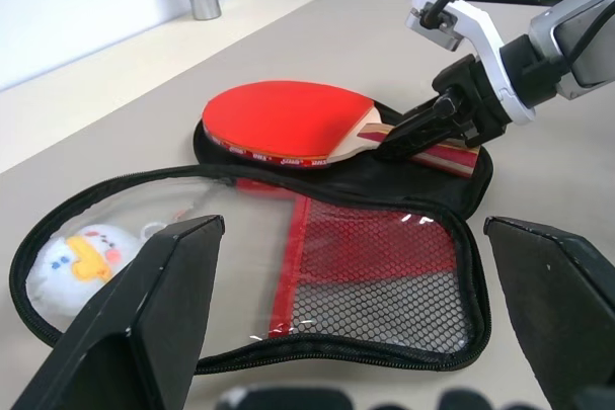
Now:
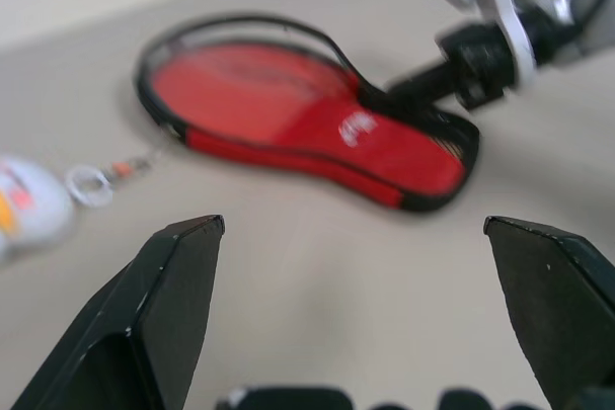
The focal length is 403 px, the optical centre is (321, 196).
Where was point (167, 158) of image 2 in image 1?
[218, 205]
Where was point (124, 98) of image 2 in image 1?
[180, 156]
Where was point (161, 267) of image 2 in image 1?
on the gripper
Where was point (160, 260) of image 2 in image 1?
on the gripper
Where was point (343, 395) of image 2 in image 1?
on the gripper
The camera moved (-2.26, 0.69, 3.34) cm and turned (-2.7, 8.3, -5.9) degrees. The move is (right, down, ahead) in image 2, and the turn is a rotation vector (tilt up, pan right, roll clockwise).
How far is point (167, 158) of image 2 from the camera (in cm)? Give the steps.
In image 1: (218, 205)
Lens distortion: small
With the camera's turn undone = (218, 205) rotated by (2.7, -8.3, 5.9) degrees = (154, 172)
Parallax in y = 172 - 158 = 14 px
Pixels from centre = 172 - 196 = -24 px
Depth = (focal length * move down - pixels from centre * move ahead) / parallax = (403 * 0.69 - (-24) * 3.34) / 14 = (278.07 - (-80.16)) / 14 = 358.23 / 14 = 25.6 cm
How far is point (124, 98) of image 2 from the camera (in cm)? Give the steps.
In image 1: (180, 156)
Lens distortion: small
With the camera's turn undone = (180, 156) rotated by (2.7, -8.3, 5.9) degrees = (116, 115)
Parallax in y = 115 - 98 = 17 px
Pixels from centre = 115 - 196 = -81 px
Depth = (focal length * move down - pixels from centre * move ahead) / parallax = (403 * 0.69 - (-81) * 3.34) / 17 = (278.07 - (-270.54)) / 17 = 548.61 / 17 = 32.3 cm
